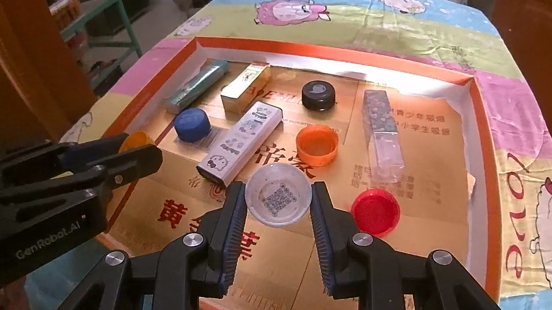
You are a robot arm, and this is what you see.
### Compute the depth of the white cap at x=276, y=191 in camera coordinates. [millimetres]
~118 mm

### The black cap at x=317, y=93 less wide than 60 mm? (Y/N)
Y

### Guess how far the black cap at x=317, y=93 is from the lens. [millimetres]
~225 mm

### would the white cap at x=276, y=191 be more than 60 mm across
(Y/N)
N

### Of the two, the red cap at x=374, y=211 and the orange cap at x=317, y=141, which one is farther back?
the orange cap

